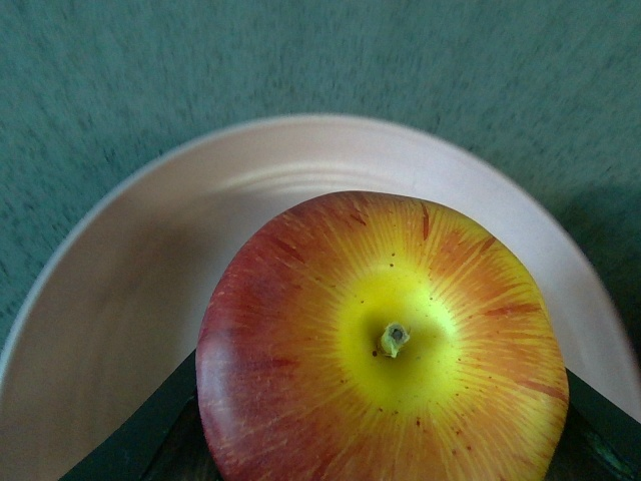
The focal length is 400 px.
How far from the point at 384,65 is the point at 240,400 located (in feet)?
0.67

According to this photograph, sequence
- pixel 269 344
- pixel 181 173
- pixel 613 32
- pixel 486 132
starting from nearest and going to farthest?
pixel 269 344 → pixel 181 173 → pixel 486 132 → pixel 613 32

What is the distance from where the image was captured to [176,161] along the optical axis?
0.15m

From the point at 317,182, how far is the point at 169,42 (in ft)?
0.40

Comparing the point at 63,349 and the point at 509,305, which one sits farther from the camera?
the point at 63,349

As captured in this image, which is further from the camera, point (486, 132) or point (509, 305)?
point (486, 132)

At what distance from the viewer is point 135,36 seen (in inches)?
8.28

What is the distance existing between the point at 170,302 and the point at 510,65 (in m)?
0.22

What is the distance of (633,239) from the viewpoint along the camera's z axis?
18.4 centimetres

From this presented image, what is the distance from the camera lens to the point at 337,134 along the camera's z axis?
0.16 m

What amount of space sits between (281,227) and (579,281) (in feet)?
0.40

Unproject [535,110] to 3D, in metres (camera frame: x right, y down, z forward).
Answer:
(0.116, -0.073, 0.213)

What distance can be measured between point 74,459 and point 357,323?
0.11 m

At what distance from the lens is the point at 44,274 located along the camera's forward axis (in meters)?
0.12

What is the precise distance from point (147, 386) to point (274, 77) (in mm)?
156

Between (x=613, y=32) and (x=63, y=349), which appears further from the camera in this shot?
(x=613, y=32)

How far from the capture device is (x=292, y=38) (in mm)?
220

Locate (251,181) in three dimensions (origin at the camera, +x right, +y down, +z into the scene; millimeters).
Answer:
(-28, -26, 161)

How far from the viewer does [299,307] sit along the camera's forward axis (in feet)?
0.21

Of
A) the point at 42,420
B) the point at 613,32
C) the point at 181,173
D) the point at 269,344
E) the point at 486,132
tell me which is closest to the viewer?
the point at 269,344

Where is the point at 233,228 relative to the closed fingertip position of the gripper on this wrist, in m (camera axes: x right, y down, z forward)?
(-0.043, -0.028, 0.058)

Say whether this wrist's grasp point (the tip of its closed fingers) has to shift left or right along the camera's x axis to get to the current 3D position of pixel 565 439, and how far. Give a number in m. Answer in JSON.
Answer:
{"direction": "right", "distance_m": 0.035}

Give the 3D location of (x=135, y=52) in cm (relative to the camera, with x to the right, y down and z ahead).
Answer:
(-9.6, -10.0, 20.6)

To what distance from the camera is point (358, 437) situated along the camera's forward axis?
0.06 m

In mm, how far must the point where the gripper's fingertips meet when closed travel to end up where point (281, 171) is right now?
85

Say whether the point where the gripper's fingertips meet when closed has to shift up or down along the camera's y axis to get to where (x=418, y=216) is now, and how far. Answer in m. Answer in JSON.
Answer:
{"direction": "up", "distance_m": 0.027}

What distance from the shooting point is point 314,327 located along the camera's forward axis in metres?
0.07
